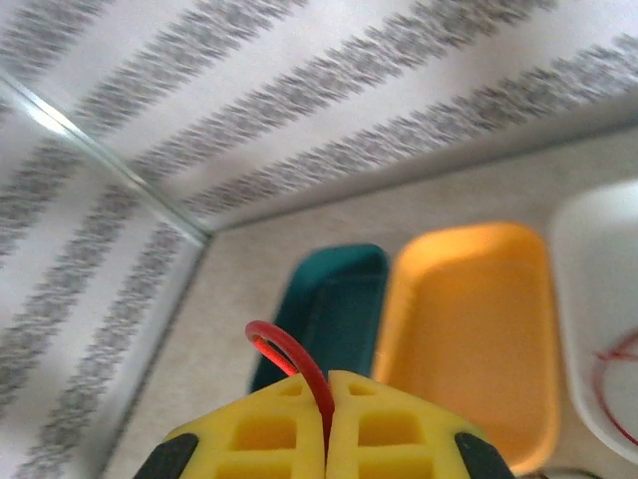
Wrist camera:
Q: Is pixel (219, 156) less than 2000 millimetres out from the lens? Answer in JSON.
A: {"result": true}
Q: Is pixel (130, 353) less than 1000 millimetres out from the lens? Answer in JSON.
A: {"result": true}
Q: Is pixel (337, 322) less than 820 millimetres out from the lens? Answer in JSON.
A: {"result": true}
